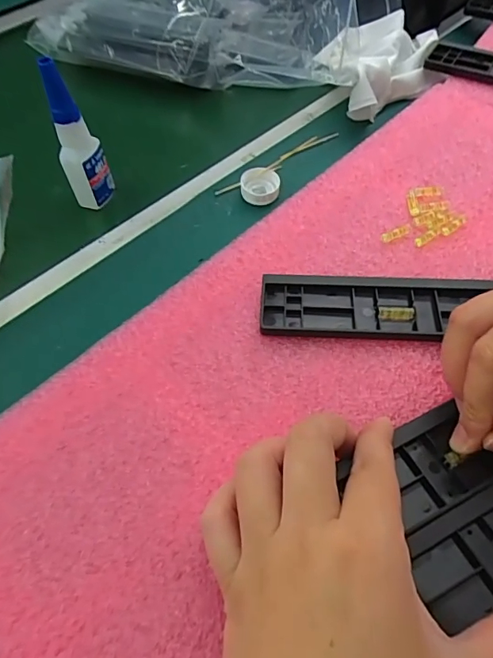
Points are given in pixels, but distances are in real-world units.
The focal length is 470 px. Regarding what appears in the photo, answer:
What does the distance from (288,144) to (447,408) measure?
0.26m

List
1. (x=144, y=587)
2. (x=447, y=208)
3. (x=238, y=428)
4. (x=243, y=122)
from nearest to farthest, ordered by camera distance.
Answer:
(x=144, y=587) < (x=238, y=428) < (x=447, y=208) < (x=243, y=122)

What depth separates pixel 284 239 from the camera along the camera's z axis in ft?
1.06

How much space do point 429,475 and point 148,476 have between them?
138 mm

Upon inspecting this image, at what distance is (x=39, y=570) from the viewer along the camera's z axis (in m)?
0.21

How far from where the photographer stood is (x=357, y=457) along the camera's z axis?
20.4 centimetres

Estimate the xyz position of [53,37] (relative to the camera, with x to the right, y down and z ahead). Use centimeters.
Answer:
(-21.5, -32.4, 52.0)

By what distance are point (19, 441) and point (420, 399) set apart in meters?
0.21

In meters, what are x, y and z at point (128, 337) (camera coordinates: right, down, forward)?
(-0.071, 0.005, 0.280)

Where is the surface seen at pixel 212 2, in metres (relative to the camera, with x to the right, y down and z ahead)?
(-0.036, -0.347, 0.496)

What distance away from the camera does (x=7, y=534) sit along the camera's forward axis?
0.22 metres

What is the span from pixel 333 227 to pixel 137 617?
256 mm

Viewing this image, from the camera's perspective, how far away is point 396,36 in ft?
1.46

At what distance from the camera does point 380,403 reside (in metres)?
0.25

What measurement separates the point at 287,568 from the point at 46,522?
124 millimetres

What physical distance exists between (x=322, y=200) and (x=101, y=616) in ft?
0.93

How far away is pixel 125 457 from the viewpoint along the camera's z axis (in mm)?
239

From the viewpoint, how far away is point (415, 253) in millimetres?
312

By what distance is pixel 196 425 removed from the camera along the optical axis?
0.25m

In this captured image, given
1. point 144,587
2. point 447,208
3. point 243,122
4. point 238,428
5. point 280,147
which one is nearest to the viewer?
point 144,587

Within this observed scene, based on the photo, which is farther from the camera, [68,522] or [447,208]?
[447,208]

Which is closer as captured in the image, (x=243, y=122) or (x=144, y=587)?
(x=144, y=587)

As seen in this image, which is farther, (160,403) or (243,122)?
(243,122)
